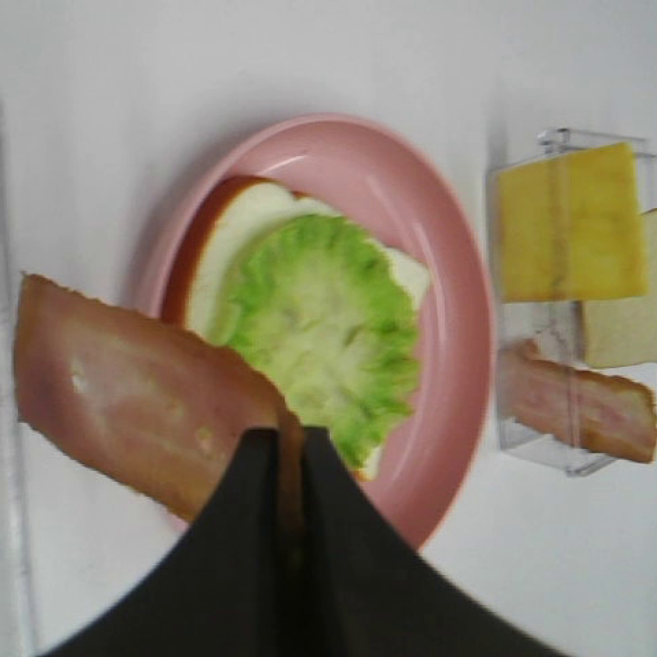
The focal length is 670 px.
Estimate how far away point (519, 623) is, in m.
0.43
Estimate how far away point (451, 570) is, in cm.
38.8
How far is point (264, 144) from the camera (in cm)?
27.7
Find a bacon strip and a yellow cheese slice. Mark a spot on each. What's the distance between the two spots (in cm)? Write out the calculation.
Bacon strip: at (615, 420), depth ≈ 35.8 cm
Yellow cheese slice: at (570, 218), depth ≈ 37.4 cm
Difference across the image ≈ 11.0 cm
Depth difference = 37.4 - 35.8 = 1.6 cm
Straight-line distance = √(difference across the image² + depth difference²) = √(11.0² + 1.6²) = 11.1 cm
